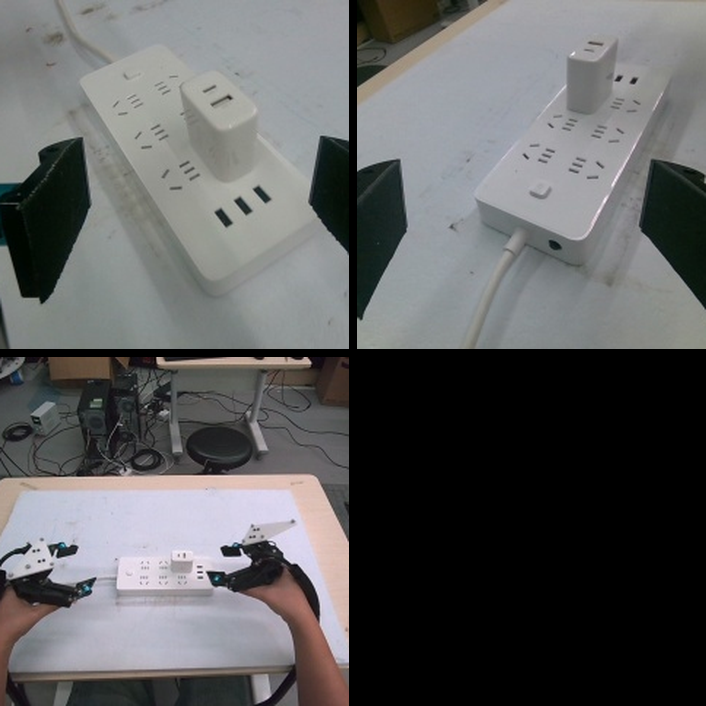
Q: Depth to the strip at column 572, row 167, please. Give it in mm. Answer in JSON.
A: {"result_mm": 237}
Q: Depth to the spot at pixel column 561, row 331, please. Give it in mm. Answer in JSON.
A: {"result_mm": 184}
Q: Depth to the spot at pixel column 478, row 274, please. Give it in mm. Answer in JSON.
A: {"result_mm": 213}
